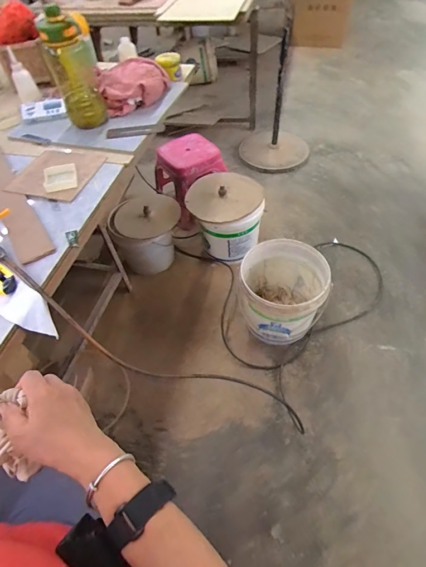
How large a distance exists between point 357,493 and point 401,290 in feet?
2.737

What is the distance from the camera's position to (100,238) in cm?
144.6

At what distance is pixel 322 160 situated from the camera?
2081mm

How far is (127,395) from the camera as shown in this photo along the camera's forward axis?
3.996ft

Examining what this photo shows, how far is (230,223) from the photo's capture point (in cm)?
134.8

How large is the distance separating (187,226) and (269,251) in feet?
2.157

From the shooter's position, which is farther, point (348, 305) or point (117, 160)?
point (348, 305)

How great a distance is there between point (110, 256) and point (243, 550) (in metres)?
1.143

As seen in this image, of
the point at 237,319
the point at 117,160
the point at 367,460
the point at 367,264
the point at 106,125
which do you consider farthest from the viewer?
the point at 367,264

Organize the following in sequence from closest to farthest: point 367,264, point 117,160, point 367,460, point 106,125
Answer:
1. point 117,160
2. point 106,125
3. point 367,460
4. point 367,264

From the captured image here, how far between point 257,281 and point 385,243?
72.7 cm

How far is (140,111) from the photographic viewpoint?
1.013 metres

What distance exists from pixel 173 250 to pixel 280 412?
0.832 m

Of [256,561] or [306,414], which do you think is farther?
[306,414]

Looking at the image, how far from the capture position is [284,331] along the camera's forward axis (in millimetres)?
1231

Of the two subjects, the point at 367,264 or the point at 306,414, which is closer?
the point at 306,414

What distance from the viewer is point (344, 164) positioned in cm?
203.9

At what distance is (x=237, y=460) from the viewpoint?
109.0 cm

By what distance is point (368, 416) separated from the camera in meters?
1.138

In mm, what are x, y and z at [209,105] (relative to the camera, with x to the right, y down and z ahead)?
(-26, -1286, 2496)

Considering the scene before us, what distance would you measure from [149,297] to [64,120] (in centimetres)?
76.6

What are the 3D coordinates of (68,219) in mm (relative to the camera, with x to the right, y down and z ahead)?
(-306, -135, 732)

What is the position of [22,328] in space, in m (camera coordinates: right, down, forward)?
(-0.327, 0.077, 0.593)
